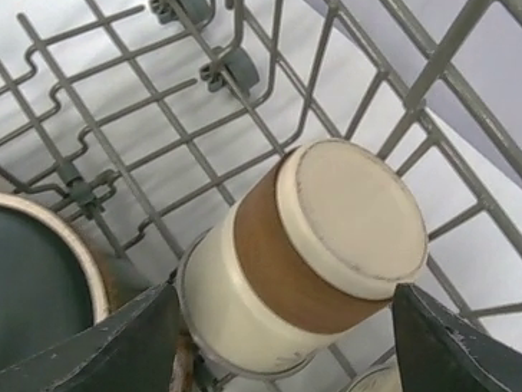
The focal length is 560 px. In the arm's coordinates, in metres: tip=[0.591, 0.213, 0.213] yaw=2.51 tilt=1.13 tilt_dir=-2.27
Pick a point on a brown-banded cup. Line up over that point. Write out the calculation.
Brown-banded cup: at (306, 253)
Spot straight below the gripper: (264, 316)
Offset right in the image: about 0.011 m
Offset up in the image: about 0.019 m
Image right, in the arm's axes = (cos(yaw), sin(yaw)) = (cos(2.51), sin(2.51)) = (-0.807, 0.590)
Image up, in the arm's axes = (-sin(yaw), cos(yaw)) = (-0.590, -0.807)
Move = offset right * image right + offset up * image up = 0.011 * (-0.807, 0.590) + 0.019 * (-0.590, -0.807) = (-0.020, -0.009) m
Target = tip + move = (0.591, 0.213) + (-0.020, -0.009) = (0.571, 0.204) m
Distance to move = sqrt((-0.020)^2 + (-0.009)^2) = 0.022 m
Lined up before the move (within 0.02 m)? 0.022 >= 0.02, so no
